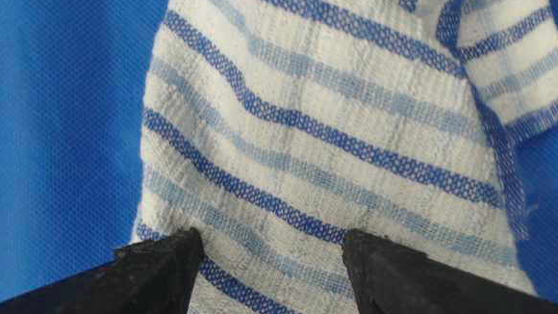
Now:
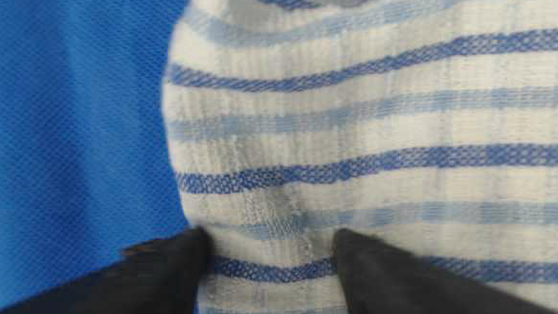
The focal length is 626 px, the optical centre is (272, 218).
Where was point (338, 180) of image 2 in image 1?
out of view
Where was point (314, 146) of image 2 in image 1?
out of view
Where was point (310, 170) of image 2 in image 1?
out of view
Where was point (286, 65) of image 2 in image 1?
out of view
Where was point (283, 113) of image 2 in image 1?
out of view
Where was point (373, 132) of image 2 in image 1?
out of view
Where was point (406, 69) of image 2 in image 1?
out of view
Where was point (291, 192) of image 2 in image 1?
out of view
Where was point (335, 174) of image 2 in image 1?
out of view
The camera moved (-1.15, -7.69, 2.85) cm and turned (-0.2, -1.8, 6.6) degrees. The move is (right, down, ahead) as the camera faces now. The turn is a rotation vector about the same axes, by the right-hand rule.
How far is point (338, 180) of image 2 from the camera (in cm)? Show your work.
Match in image 1: out of view, so can't triangulate
Depth by eye ≈ 16.0 cm
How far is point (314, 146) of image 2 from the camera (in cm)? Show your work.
Match in image 1: out of view, so can't triangulate
Depth by eye ≈ 15.8 cm
